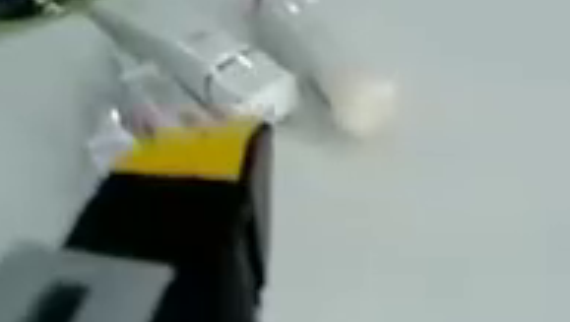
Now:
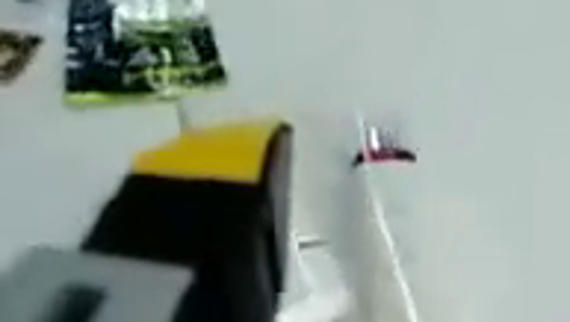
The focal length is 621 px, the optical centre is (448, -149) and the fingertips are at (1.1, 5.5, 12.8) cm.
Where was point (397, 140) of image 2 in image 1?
out of view
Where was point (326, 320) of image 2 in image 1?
[277, 115]
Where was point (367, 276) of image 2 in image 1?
[300, 63]
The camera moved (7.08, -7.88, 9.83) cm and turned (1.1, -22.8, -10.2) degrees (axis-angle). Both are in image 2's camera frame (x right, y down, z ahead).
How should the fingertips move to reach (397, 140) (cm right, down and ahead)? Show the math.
In image 1: out of view, so can't triangulate
Depth ≈ 36.0 cm
Right of the camera ≈ -3.2 cm
Down from the camera ≈ 18.2 cm
From the fingertips = (right, down, depth) - fingertips = (-3.2, 18.2, 36.0) - (1.1, 5.5, 12.8) = (-4.3, 12.7, 23.2) cm
Between the fingers? no
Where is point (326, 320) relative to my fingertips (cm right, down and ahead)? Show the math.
In image 1: (277, 115)
Lens distortion: too large to triangulate
Depth ≈ 22.3 cm
Right of the camera ≈ -5.7 cm
Down from the camera ≈ 21.8 cm
From the fingertips = (right, down, depth) - fingertips = (-5.7, 21.8, 22.3) - (1.1, 5.5, 12.8) = (-6.8, 16.3, 9.5) cm
Between the fingers? no
